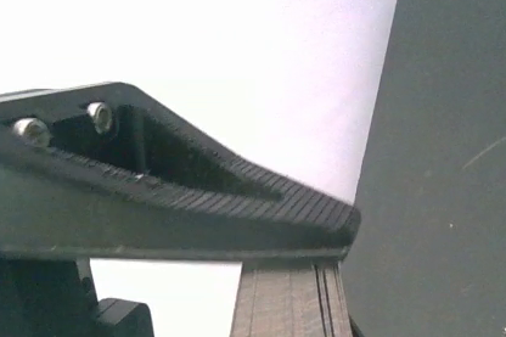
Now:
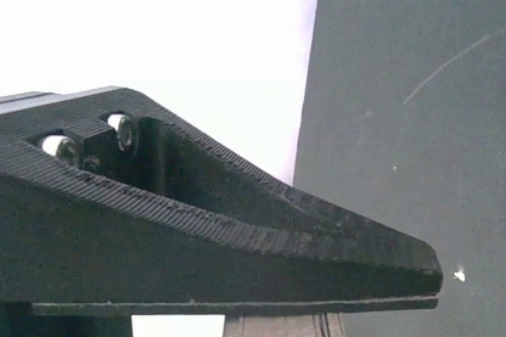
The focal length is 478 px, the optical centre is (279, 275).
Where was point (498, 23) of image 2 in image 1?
out of view
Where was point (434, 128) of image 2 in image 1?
[491, 194]
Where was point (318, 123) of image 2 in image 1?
[377, 176]
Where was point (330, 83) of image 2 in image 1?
[391, 141]
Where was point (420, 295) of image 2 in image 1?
moved
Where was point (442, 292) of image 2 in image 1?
out of view
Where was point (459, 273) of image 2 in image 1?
out of view
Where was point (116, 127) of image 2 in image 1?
moved
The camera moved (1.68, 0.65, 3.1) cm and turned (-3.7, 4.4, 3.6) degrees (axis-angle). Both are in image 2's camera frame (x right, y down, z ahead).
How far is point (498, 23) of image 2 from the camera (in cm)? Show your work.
Same point in image 1: out of view, so can't triangulate
Estimated depth ≈ 22.4 cm
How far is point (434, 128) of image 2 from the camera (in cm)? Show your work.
Same point in image 1: (491, 194)
Lens distortion: small
Corrected for the turn = (491, 194) rotated by (3.7, -4.4, -3.6) degrees = (445, 153)
Disparity in y = 153 - 128 = 25 px
Pixels from centre = 153 - 275 = -122 px
Depth = (focal length · move down - pixels from centre · move ahead) / disparity = (478 · 0.65 - (-122) · 3.1) / 25 = (310.7 - (-378.2)) / 25 = 688.9 / 25 = 27.6 cm
